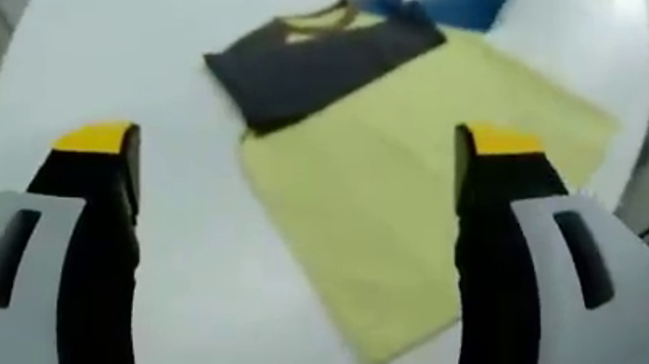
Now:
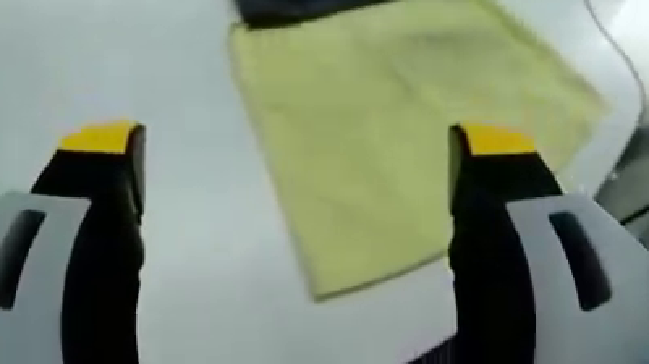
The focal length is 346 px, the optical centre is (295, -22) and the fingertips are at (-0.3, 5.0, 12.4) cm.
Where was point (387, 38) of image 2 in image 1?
[392, 111]
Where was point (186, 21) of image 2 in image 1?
[194, 134]
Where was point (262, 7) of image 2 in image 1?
[267, 109]
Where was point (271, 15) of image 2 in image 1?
[276, 117]
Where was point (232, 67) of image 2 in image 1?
[248, 179]
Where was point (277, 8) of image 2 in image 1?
[281, 109]
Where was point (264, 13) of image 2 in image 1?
[270, 116]
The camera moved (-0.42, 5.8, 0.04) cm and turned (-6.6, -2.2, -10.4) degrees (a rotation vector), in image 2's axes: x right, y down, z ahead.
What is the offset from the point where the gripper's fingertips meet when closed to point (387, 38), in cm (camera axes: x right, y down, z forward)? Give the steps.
Match in image 1: (392, 111)
Lens distortion: too large to triangulate
Depth: about 33.8 cm
Right of the camera: about 9.4 cm
Down from the camera: about 6.1 cm
From the fingertips = (right, down, depth) - fingertips = (9.4, 6.1, 33.8) - (-0.3, 5.0, 12.4) = (9.7, 1.1, 21.4) cm
Is that point where the fingertips would close? no
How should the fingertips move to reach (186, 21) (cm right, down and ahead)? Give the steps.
Match in image 1: (194, 134)
Lens distortion: too large to triangulate
Depth: about 32.8 cm
Right of the camera: about -10.7 cm
Down from the camera: about 4.3 cm
From the fingertips = (right, down, depth) - fingertips = (-10.7, 4.3, 32.8) - (-0.3, 5.0, 12.4) = (-10.4, -0.7, 20.4) cm
Is that point where the fingertips would close? no
